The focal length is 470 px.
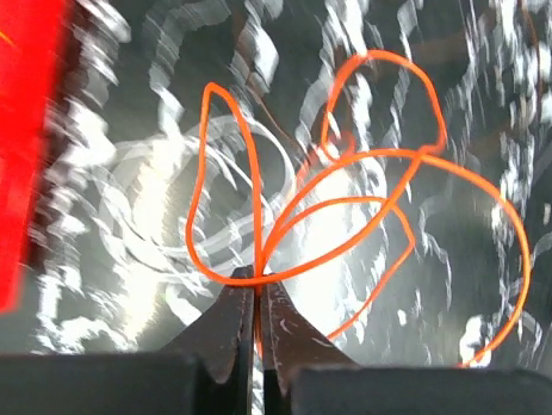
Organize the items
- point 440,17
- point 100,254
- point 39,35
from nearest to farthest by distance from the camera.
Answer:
1. point 39,35
2. point 440,17
3. point 100,254

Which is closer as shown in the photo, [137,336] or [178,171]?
[178,171]

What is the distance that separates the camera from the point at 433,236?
0.331 meters

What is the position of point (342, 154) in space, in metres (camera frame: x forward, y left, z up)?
(0.319, -0.045, 0.036)

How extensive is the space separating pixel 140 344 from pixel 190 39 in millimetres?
218

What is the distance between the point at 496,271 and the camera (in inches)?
13.27

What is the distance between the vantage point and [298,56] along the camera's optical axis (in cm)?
30.6

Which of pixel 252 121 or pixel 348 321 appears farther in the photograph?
pixel 348 321

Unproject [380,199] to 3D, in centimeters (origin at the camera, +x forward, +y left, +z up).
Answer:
(32.3, -7.2, 0.5)

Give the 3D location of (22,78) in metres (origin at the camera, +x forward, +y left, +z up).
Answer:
(0.265, 0.146, 0.074)

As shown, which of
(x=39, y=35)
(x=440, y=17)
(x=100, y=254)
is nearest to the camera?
(x=39, y=35)

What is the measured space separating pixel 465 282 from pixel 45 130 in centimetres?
31.2

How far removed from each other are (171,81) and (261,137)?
0.070 metres

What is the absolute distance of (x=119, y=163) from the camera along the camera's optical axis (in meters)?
0.315

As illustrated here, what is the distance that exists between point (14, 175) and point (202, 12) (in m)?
0.155

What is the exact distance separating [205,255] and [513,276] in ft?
0.733

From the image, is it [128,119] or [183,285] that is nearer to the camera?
[128,119]

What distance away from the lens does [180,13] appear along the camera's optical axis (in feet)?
0.983

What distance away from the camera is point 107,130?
0.311 meters

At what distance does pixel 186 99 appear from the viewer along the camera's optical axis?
309 millimetres

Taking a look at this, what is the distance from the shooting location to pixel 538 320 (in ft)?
1.132

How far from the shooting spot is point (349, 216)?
1.071ft

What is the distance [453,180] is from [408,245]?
0.054 metres
